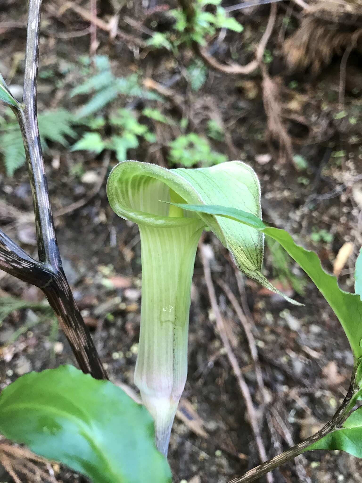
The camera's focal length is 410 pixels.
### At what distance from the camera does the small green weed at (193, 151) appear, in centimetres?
Approximately 36.7 cm.

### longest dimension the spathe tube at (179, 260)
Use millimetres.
Approximately 104 mm.

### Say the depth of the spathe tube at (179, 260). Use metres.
Approximately 0.155 m.

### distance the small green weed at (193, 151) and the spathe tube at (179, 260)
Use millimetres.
Approximately 230 mm.

